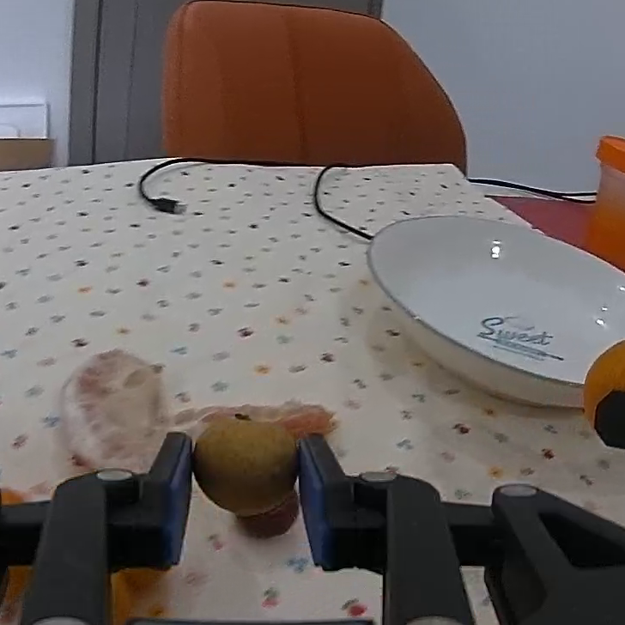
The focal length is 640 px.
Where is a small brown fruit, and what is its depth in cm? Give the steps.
Pixel: (244, 461)
Opposite edges: (242, 516), (247, 420)
Size in pixels = sqrt((247 - 242)^2 + (516 - 420)^2) = 96 px
True size ≈ 2.2 cm
Depth = focal length * true size / size in pixels = 640 * 2.2 / 96 = 14.7 cm
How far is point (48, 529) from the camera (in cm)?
8.2
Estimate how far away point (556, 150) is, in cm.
119.9
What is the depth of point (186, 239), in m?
0.458
